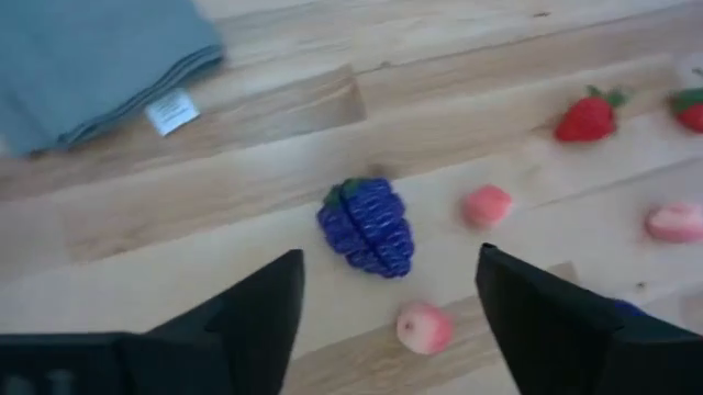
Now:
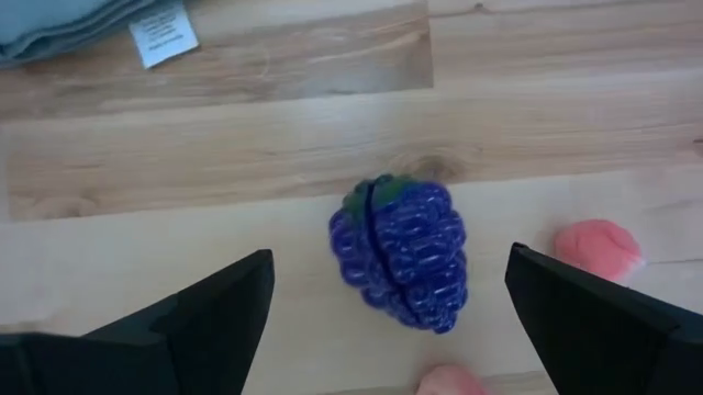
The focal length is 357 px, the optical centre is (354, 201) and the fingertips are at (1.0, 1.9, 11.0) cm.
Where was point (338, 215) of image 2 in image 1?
[322, 209]
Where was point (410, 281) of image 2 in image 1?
[377, 239]
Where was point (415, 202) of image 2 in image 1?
[371, 190]
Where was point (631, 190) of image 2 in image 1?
[504, 165]
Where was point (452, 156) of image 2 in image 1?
[387, 162]
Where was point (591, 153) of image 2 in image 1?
[475, 145]
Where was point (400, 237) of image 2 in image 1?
[366, 213]
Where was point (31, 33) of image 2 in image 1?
[85, 122]
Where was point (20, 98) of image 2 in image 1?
[68, 171]
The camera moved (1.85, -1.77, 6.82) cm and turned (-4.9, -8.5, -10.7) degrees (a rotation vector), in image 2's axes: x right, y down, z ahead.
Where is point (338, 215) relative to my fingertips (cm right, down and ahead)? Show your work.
Match in image 1: (322, 209)
Lens distortion: small
With the camera's turn undone = (322, 209) rotated by (4.9, 8.5, 10.7) degrees = (377, 177)
Shift in x = 377 − 338 = 39 px
Pixels from centre = 377 − 354 = 23 px
Depth = (focal length × move right − pixels from centre × move ahead) ÷ shift = (357 × 1.85 − 23 × 6.82) ÷ 39 = (660.45 − 156.86) ÷ 39 = 503.59 ÷ 39 = 12.9 cm
Right of the camera = (x − centre x) × depth ÷ focal length = (338 − 354) × 12.9 ÷ 357 = -0.6 cm
Down from the camera = (y − centre y) × depth ÷ focal length = (215 − 201) × 12.9 ÷ 357 = 0.5 cm
From the fingertips = (right, down, depth) − fingertips = (-0.6, 0.5, 12.9) − (1.0, 1.9, 11.0) = (-1.6, -1.4, 1.9) cm
Would closing now pinch that exact spot? no
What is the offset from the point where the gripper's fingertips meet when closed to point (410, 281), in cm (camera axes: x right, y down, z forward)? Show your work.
Match in image 1: (377, 239)
Lens distortion: small
With the camera's turn undone = (377, 239) rotated by (4.9, 8.5, 10.7) degrees = (426, 218)
Shift in y = 218 − 281 = -63 px
Pixels from centre = 218 − 201 = 17 px
Depth = (focal length × move down − pixels from centre × move ahead) ÷ shift = (357 × (-1.77) − 17 × 6.82) ÷ (-63) = (-631.89 − 115.94) ÷ (-63) = -747.83 ÷ (-63) = 11.9 cm
Right of the camera = (x − centre x) × depth ÷ focal length = (410 − 354) × 11.9 ÷ 357 = 1.9 cm
Down from the camera = (y − centre y) × depth ÷ focal length = (281 − 201) × 11.9 ÷ 357 = 2.7 cm
From the fingertips = (right, down, depth) − fingertips = (1.9, 2.7, 11.9) − (1.0, 1.9, 11.0) = (0.9, 0.8, 0.9) cm
Would closing now pinch that exact spot? maybe
